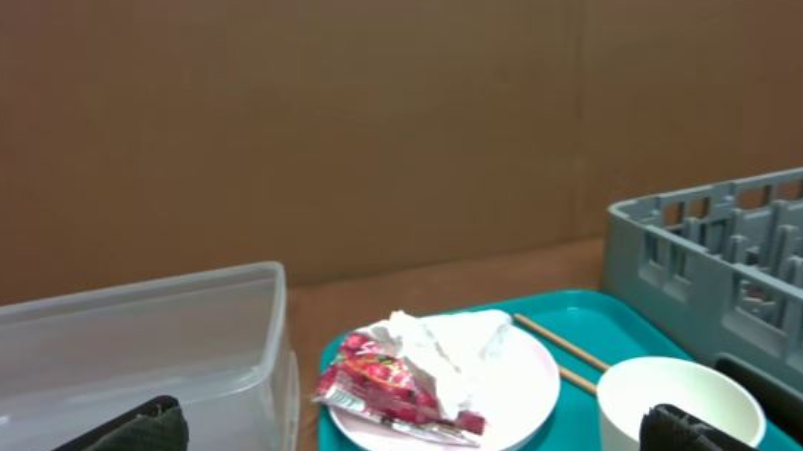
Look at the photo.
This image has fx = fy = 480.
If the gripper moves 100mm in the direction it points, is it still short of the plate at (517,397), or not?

yes

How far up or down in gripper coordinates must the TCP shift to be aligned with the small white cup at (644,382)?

Move 112mm down.

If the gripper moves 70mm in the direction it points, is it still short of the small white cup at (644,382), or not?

yes

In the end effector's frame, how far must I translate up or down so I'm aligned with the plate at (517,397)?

Move 196mm down.

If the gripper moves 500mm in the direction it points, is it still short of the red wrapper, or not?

no

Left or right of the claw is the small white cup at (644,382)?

Right, judging by the image.

